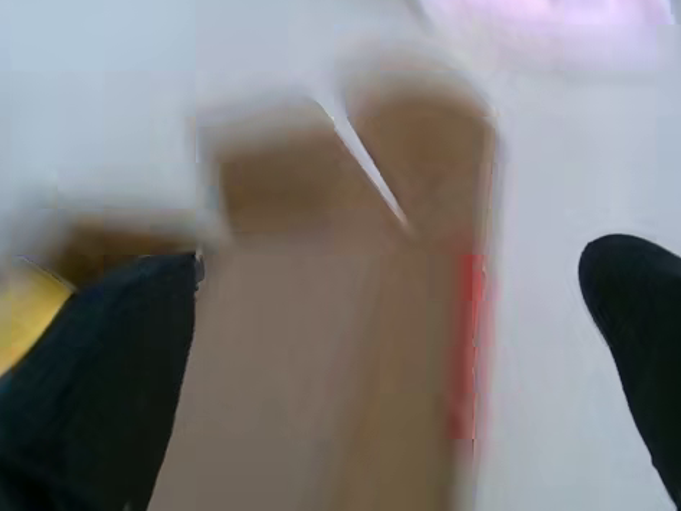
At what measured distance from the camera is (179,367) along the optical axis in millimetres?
92

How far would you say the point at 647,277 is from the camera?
8.1 cm

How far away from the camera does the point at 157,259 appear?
9.4 cm

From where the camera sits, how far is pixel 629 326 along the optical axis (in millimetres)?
86

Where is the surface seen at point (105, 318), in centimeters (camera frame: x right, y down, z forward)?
(-2.9, 0.8, 7.2)

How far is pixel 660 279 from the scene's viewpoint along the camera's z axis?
0.256 feet

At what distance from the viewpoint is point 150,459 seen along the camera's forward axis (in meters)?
0.079

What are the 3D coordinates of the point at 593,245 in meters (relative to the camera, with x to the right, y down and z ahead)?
(0.044, -0.002, 0.097)

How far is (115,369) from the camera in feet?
0.233

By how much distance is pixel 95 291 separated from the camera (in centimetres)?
7.9

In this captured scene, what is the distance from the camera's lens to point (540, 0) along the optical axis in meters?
0.384
